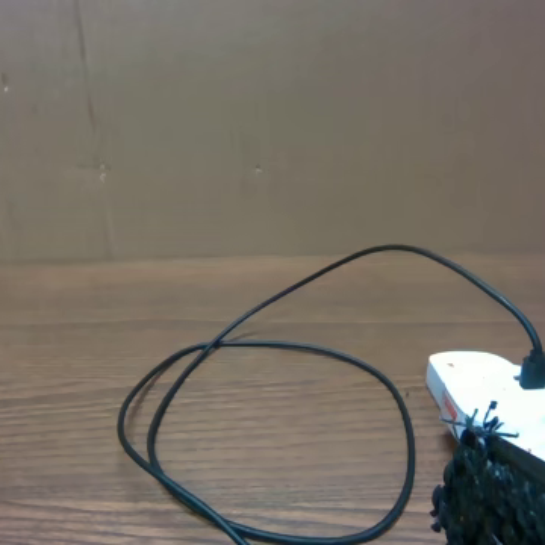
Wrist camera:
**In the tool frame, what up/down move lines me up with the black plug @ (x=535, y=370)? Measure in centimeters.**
Down by 10.2 centimeters.

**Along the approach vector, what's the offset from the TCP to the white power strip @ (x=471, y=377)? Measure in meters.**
0.191 meters.

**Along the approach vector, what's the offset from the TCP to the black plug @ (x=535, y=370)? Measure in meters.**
0.166 meters.

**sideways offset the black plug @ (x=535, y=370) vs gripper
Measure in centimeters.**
Right by 18.6 centimeters.

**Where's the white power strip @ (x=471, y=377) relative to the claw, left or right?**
Right.

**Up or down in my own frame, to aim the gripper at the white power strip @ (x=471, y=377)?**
Down.

